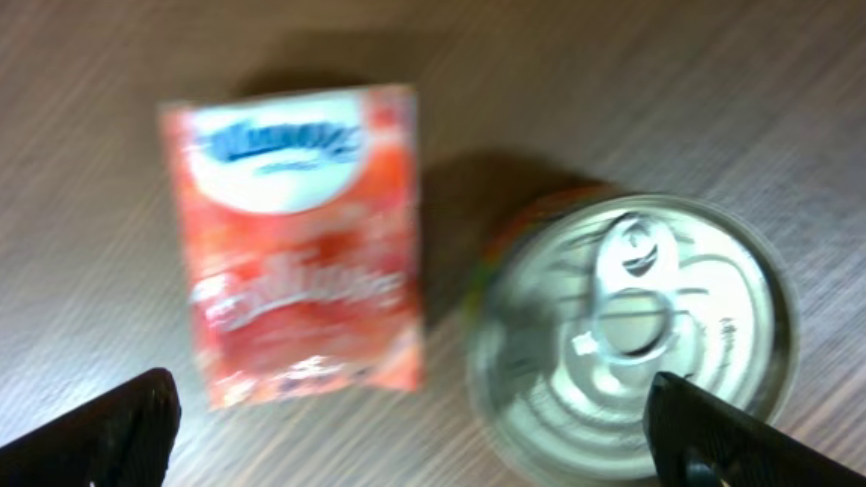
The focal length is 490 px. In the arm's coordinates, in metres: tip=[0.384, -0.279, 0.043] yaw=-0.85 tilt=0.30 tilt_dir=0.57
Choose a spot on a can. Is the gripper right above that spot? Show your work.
Can: at (631, 286)
Spot straight below the gripper: (407, 347)
Error right in the picture ≈ 0.051 m
Error up in the picture ≈ 0.017 m
Picture right, in the arm's axes = (cos(yaw), sin(yaw)) = (cos(-0.85), sin(-0.85)) = (0.660, -0.751)
Picture up, in the arm's axes = (-sin(yaw), cos(yaw)) = (0.751, 0.660)
Move = error right × picture right + error up × picture up = 0.051 × (0.660, -0.751) + 0.017 × (0.751, 0.660) = (0.046, -0.027) m
Goal = tip + move = (0.384, -0.279) + (0.046, -0.027) = (0.430, -0.306) m
Distance to move = √(0.046² + (-0.027)²) = 0.053 m
Lined up (within 0.02 m)? 0.053 ≥ 0.02, so no
